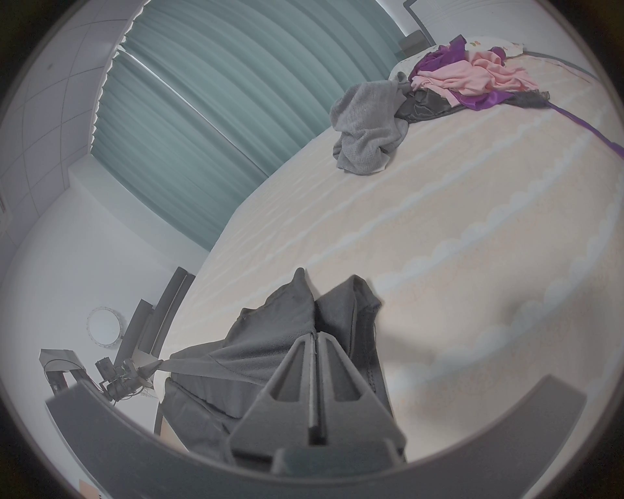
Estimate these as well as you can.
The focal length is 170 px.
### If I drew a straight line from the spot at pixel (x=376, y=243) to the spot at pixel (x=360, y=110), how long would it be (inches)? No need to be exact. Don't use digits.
Nine inches.

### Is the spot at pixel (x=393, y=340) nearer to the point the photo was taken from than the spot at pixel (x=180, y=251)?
Yep.

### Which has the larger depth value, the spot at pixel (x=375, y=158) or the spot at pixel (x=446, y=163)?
The spot at pixel (x=375, y=158).

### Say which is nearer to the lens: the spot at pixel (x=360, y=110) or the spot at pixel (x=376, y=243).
The spot at pixel (x=376, y=243).

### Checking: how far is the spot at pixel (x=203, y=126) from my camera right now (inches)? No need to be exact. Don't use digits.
Forty-seven inches.

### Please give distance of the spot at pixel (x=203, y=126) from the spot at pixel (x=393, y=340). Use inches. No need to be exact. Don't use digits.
Seventy-seven inches.

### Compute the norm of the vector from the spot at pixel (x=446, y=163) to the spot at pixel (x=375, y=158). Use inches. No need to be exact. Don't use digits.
Four inches.

